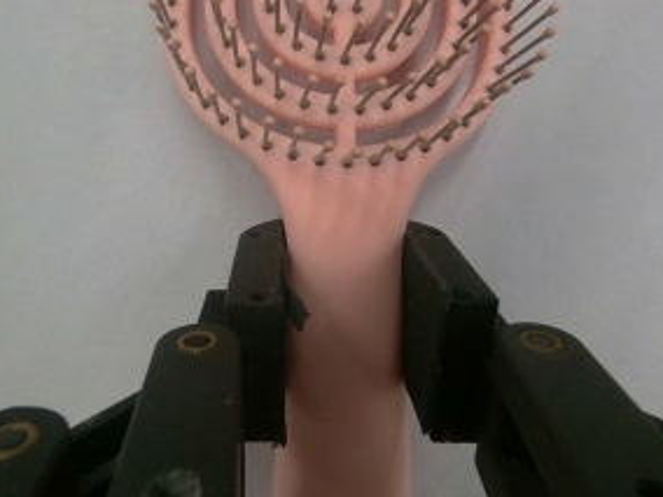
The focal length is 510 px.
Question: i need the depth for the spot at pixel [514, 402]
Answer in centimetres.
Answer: ~6.7 centimetres

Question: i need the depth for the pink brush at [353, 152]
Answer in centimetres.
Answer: ~8.8 centimetres

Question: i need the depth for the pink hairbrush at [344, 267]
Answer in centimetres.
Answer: ~9.0 centimetres

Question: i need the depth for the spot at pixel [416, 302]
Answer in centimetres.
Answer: ~8.7 centimetres

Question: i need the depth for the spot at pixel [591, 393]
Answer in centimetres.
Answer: ~6.3 centimetres

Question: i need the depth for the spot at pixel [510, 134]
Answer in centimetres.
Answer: ~11.8 centimetres

